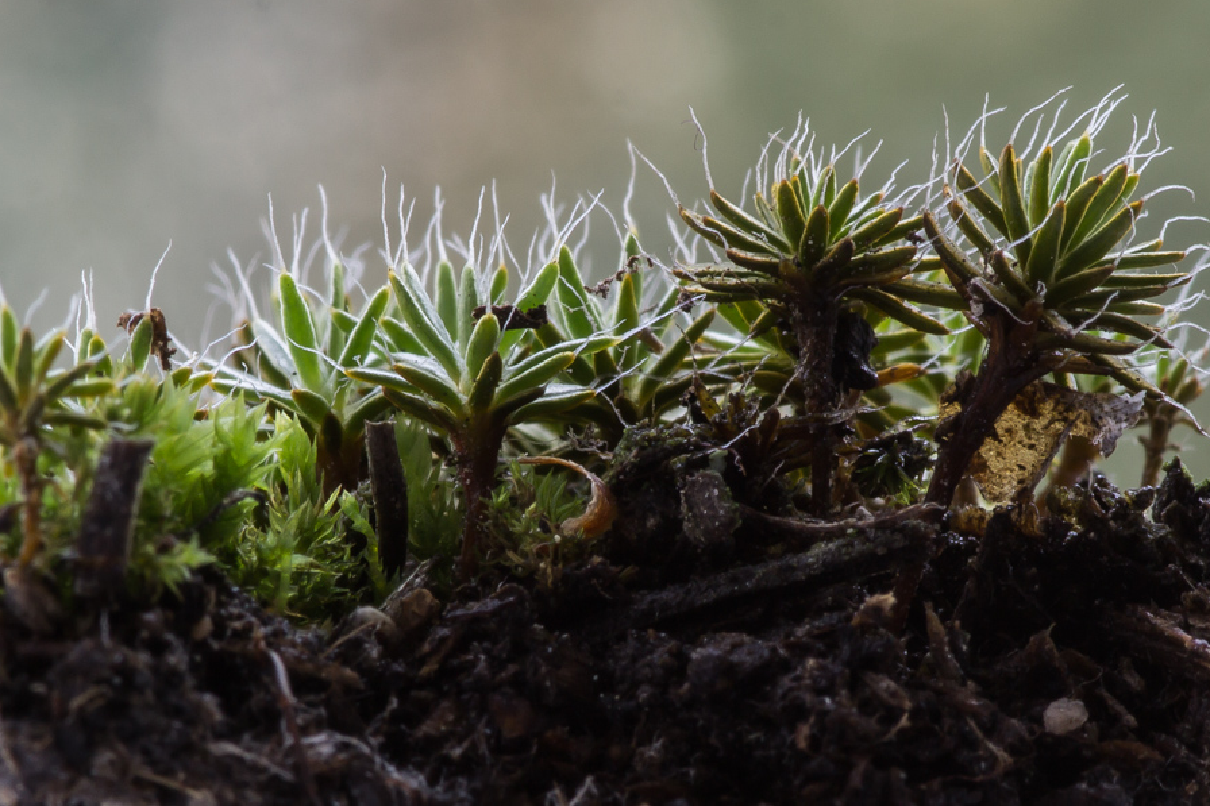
Give me the range from the camera to the star-shaped moss rosette near column 1051, row 272. [cm] Digits only.

4.2

Is the pointed moss leaf near column 299, row 332 less than 8cm away from where the picture was taken? (yes/no)

yes

In this picture, how far from the camera is point column 1060, row 540? [cm] Digits only.

4.4

So is point column 100, row 498 further from the camera than 1.4cm, would you say? (yes/no)

yes

Point column 790, row 575 is how far from the camera? [cm] Digits only.

4.1

How much distance separates the camera from point column 424, row 629? [cm] Digits only.

4.1

what's the real distance the pointed moss leaf near column 299, row 332 to point column 100, row 498
[cm] Digits only.

1.6

